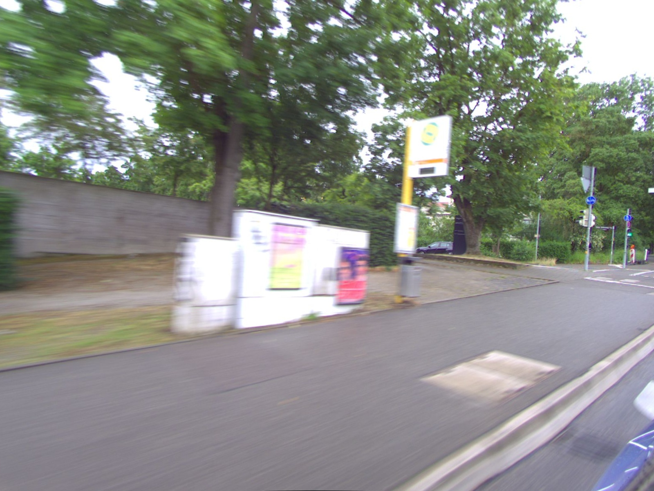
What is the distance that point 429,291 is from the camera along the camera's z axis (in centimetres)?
938

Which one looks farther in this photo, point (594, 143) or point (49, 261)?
point (594, 143)

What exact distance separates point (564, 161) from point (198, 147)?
40653mm

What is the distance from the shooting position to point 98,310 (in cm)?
573

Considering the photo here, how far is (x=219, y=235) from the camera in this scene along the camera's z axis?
200 inches

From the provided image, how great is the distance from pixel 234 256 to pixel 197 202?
25.5 ft

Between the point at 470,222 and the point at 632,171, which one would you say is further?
the point at 632,171

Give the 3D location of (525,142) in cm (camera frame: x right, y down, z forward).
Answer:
(859, -430, 1777)

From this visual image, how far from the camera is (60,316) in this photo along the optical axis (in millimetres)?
5232

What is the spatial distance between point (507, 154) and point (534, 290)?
1167 cm

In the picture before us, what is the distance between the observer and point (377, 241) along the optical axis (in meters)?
13.1

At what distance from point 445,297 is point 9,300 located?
7.70 metres

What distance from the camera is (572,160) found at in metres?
40.7

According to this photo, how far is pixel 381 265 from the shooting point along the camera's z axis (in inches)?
524

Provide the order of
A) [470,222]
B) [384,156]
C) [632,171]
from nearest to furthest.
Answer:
[384,156] → [470,222] → [632,171]

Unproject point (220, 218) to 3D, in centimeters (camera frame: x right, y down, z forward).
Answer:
(-286, -69, 1086)

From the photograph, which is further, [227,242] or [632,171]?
[632,171]

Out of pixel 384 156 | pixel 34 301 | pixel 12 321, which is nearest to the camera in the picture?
pixel 12 321

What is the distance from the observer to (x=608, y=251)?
37079 mm

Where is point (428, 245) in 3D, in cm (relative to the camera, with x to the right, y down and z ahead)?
(905, 2, 3629)

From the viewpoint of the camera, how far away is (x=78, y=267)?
349 inches

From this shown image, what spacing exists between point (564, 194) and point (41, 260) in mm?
36990

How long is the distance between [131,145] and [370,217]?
10.5 m
